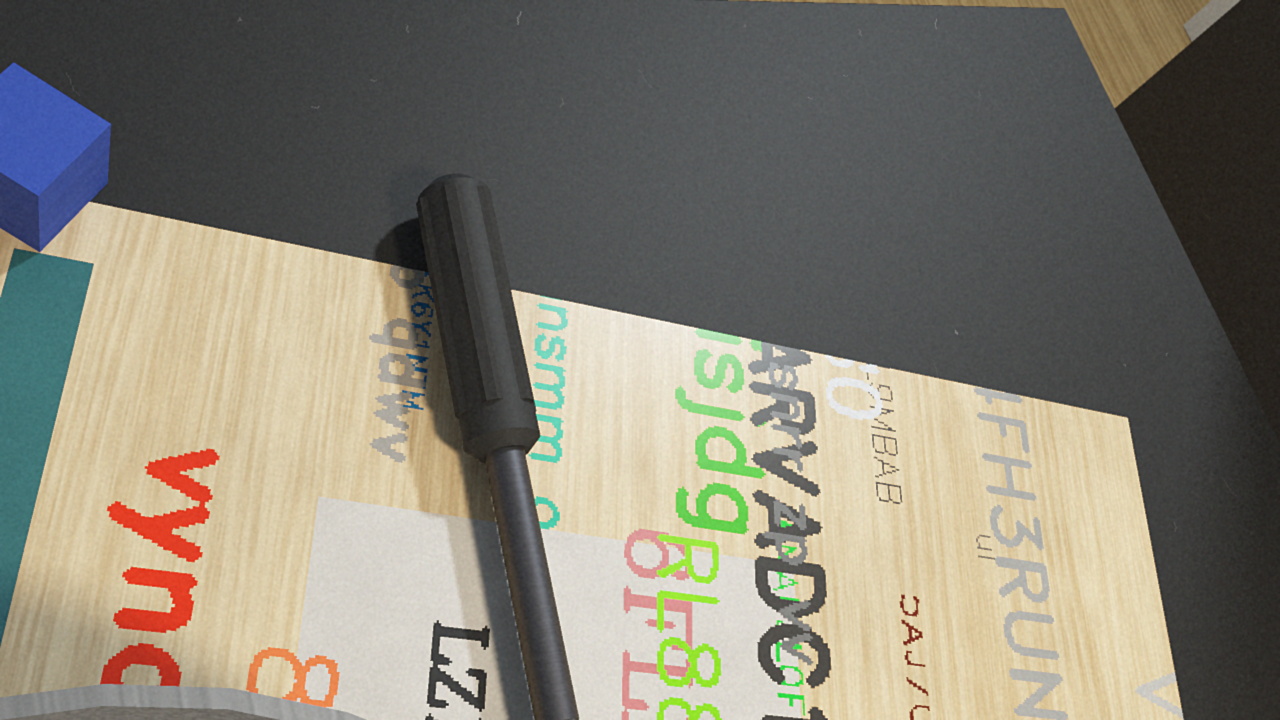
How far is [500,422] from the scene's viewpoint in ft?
0.917

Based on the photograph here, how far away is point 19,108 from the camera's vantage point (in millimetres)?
262

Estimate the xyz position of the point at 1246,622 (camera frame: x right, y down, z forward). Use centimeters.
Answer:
(17.4, 7.5, 36.4)

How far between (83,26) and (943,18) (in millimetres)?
271

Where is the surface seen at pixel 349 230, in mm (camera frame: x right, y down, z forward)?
(-70, -31, 307)

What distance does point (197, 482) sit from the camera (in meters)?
0.267

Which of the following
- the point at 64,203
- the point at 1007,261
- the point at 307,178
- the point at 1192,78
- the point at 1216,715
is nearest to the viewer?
the point at 64,203

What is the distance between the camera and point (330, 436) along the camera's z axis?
28.2cm

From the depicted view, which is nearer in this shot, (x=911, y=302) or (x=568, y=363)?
(x=568, y=363)

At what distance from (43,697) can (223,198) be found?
152mm

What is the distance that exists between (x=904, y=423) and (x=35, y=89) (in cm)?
22.8

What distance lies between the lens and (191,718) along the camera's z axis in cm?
18.2

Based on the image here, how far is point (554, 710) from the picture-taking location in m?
0.261

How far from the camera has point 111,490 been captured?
0.259 metres

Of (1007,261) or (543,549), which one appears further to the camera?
(1007,261)

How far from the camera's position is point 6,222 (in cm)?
27.1

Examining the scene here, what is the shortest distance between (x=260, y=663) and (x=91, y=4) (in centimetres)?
16.6
